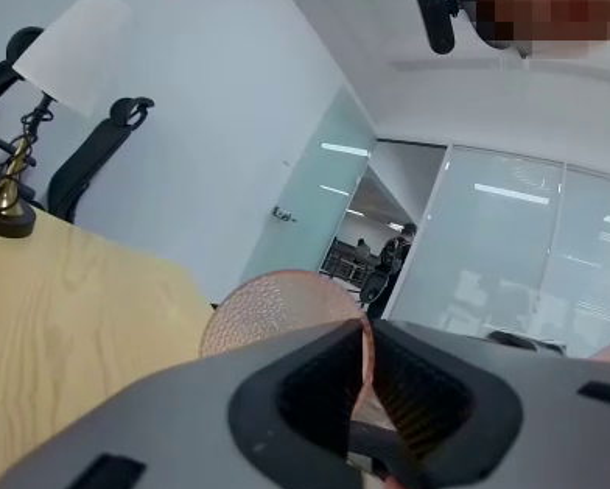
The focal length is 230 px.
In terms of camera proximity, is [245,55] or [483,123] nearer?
[245,55]

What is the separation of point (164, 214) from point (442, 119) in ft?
8.692

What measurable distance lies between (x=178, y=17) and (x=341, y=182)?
1.967 metres

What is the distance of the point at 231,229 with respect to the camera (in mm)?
1813

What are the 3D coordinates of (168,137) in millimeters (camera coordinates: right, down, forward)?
(-867, -617, 1318)

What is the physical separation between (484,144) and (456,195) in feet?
2.007

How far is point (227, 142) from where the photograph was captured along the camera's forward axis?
1560mm

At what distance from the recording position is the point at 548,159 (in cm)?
125.0

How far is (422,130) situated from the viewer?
209.9cm

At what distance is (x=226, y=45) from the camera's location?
125.7cm

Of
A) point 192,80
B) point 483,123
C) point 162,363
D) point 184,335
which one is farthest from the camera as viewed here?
point 483,123

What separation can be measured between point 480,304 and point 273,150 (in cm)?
204.4

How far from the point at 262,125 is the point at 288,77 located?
46.8 cm

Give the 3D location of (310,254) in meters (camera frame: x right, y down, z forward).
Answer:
(0.053, 0.105, 2.428)

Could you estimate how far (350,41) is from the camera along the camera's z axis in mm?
1894

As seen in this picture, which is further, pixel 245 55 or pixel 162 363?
pixel 245 55

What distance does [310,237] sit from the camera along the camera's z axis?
2.355 meters

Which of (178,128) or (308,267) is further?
(308,267)

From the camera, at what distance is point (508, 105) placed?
1.510 m

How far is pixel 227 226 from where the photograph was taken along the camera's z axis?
1789mm

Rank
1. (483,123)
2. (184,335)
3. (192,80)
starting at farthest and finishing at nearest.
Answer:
1. (483,123)
2. (192,80)
3. (184,335)

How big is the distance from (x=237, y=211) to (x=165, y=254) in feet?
1.929

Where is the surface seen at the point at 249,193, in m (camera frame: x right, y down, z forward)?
(-0.433, -0.380, 1.810)
